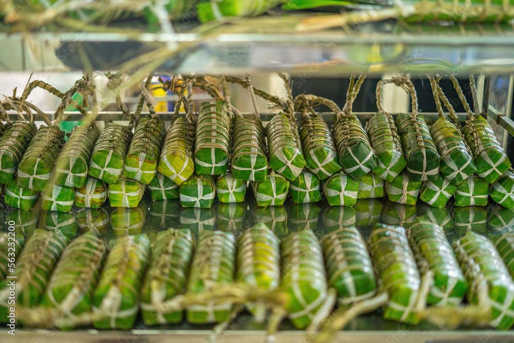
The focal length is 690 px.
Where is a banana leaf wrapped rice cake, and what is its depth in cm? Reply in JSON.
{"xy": [166, 275], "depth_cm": 102.6}
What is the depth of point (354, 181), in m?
1.329
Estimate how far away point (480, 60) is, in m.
0.957
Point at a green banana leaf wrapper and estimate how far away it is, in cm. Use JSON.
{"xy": [395, 272], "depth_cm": 103.1}
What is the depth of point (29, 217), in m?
1.296
